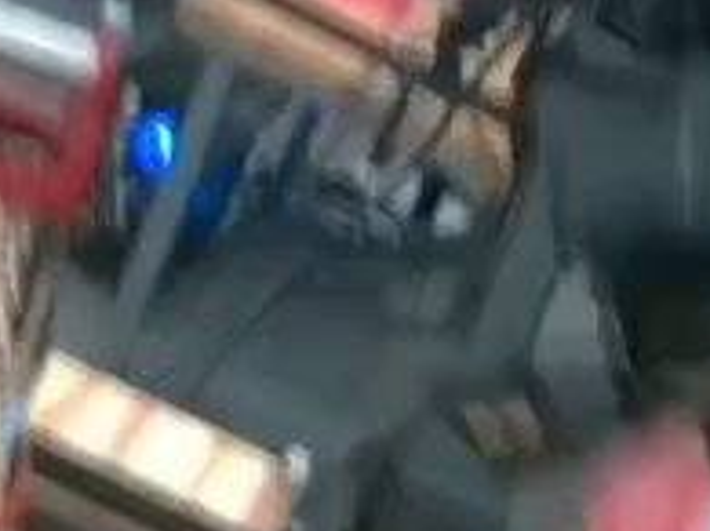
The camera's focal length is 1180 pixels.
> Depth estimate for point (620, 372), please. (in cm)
Around 35.5 centimeters
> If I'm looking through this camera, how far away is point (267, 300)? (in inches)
Around 108.0 inches
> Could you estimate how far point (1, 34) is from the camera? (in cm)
Around 51.3 centimeters
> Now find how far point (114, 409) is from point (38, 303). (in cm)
Around 29.1 centimeters
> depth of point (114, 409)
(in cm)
Around 83.4 centimeters
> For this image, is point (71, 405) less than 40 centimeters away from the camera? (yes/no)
No
